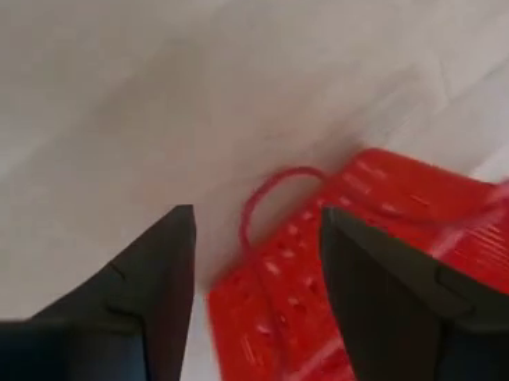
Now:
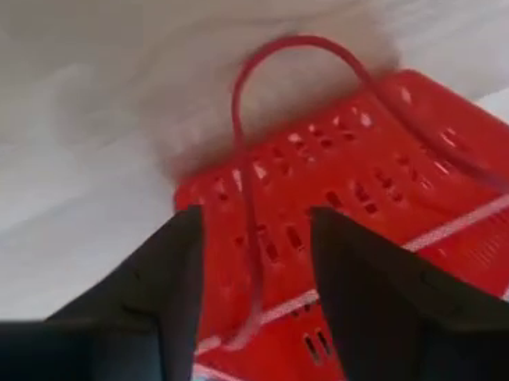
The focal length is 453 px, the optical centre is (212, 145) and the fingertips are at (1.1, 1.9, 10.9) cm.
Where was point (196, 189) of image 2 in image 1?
[223, 292]
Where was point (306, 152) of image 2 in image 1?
[303, 240]
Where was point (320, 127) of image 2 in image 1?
[313, 213]
